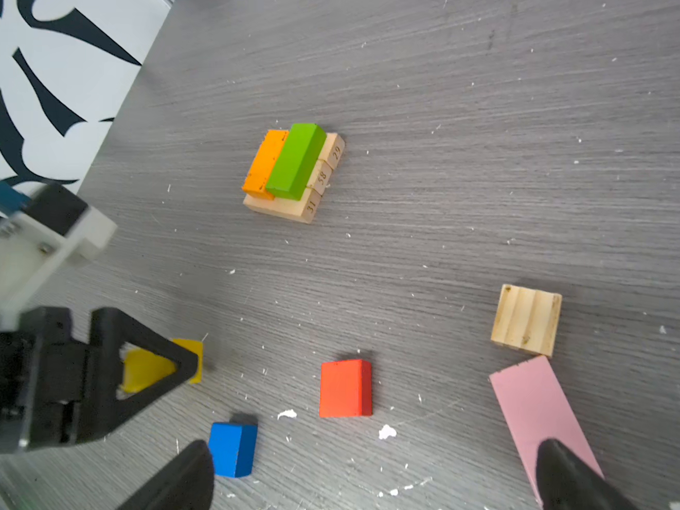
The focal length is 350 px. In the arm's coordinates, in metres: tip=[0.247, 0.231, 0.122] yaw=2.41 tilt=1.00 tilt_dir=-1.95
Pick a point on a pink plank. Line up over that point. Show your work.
Pink plank: at (527, 400)
Going straight down, the gripper lands at: (471, 441)
Error right in the picture ≈ 0.033 m
Error up in the picture ≈ 0.016 m
Picture right, in the arm's axes = (cos(yaw), sin(yaw)) = (cos(2.41), sin(2.41)) = (-0.744, 0.668)
Picture up, in the arm's axes = (-sin(yaw), cos(yaw)) = (-0.668, -0.744)
Move = error right * picture right + error up * picture up = 0.033 * (-0.744, 0.668) + 0.016 * (-0.668, -0.744) = (-0.035, 0.010) m
Target = tip + move = (0.247, 0.231) + (-0.035, 0.010) = (0.212, 0.241) m
Length of the move = sqrt((-0.035)^2 + 0.010^2) = 0.036 m
Lined up before moving (within 0.02 m)? 0.036 >= 0.02, so no
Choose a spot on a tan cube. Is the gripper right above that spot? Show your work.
Tan cube: at (525, 321)
Going straight down, the gripper lands at: (471, 441)
Error right in the picture ≈ 0.038 m
Error up in the picture ≈ 0.050 m
Picture right, in the arm's axes = (cos(yaw), sin(yaw)) = (cos(2.41), sin(2.41)) = (-0.744, 0.668)
Picture up, in the arm's axes = (-sin(yaw), cos(yaw)) = (-0.668, -0.744)
Move = error right * picture right + error up * picture up = 0.038 * (-0.744, 0.668) + 0.050 * (-0.668, -0.744) = (-0.062, -0.012) m
Target = tip + move = (0.247, 0.231) + (-0.062, -0.012) = (0.185, 0.219) m
Length of the move = sqrt((-0.062)^2 + (-0.012)^2) = 0.063 m
Lined up (within 0.02 m)? 0.063 >= 0.02, so no
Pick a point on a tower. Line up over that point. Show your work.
Tower: at (294, 170)
Going straight down, the gripper lands at: (471, 441)
Error right in the picture ≈ -0.107 m
Error up in the picture ≈ 0.179 m
Picture right, in the arm's axes = (cos(yaw), sin(yaw)) = (cos(2.41), sin(2.41)) = (-0.744, 0.668)
Picture up, in the arm's axes = (-sin(yaw), cos(yaw)) = (-0.668, -0.744)
Move = error right * picture right + error up * picture up = -0.107 * (-0.744, 0.668) + 0.179 * (-0.668, -0.744) = (-0.040, -0.205) m
Target = tip + move = (0.247, 0.231) + (-0.040, -0.205) = (0.207, 0.026) m
Length of the move = sqrt((-0.040)^2 + (-0.205)^2) = 0.209 m
Lined up before moving (within 0.02 m)? 0.209 >= 0.02, so no
